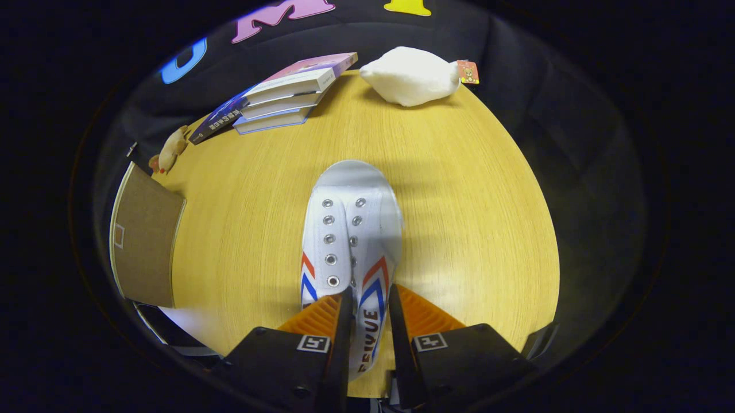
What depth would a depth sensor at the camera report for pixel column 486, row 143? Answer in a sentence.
Measured from the camera, pixel column 486, row 143 is 0.240 meters away.
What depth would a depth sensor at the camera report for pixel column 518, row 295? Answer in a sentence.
Measured from the camera, pixel column 518, row 295 is 0.144 meters away.
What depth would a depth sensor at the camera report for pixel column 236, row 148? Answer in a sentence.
Measured from the camera, pixel column 236, row 148 is 0.285 meters away.
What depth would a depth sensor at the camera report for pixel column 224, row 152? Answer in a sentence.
Measured from the camera, pixel column 224, row 152 is 0.288 meters away.
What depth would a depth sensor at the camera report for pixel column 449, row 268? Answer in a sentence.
Measured from the camera, pixel column 449, row 268 is 0.168 meters away.
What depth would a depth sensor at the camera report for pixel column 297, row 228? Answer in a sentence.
Measured from the camera, pixel column 297, row 228 is 0.199 meters away.
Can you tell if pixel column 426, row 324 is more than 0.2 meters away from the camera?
no
